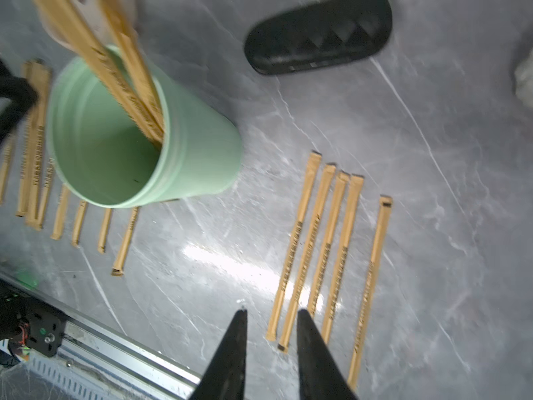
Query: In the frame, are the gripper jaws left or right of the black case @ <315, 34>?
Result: left
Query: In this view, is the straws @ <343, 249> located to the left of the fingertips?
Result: Nope
